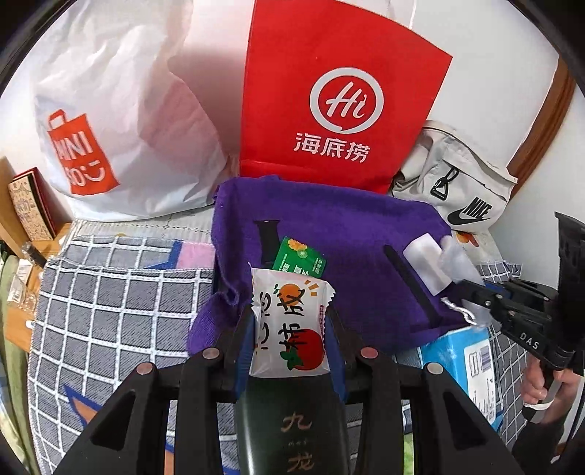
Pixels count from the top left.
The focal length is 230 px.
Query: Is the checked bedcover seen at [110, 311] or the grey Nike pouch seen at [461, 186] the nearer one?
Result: the checked bedcover
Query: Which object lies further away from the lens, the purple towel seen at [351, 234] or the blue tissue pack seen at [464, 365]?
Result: the purple towel
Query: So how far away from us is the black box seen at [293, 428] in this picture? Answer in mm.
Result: approximately 115 millimetres
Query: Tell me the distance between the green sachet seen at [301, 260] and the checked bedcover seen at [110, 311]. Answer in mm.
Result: approximately 223 millimetres
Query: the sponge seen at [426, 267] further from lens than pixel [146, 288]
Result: yes
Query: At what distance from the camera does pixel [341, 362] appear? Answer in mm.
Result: approximately 75 millimetres
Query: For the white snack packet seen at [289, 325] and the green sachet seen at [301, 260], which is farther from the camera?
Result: the green sachet
